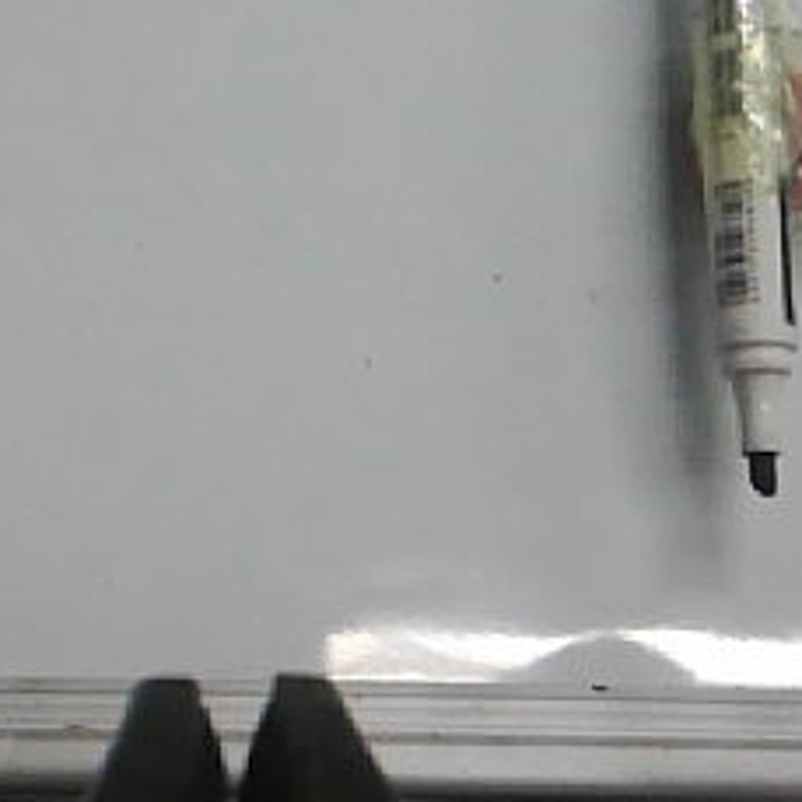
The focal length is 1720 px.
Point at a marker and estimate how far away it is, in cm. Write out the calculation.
Position in the image: (740, 127)
Opposite edges: (699, 146), (786, 138)
Apparent size = sqrt((786 - 699)^2 + (146 - 138)^2) = 87 px
Actual size: about 1.6 cm
Depth = focal length * actual size / apparent size = 1720 * 1.6 / 87 = 31.6 cm
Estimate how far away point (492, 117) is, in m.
0.35
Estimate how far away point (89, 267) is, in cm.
33.9
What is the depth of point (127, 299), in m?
0.34
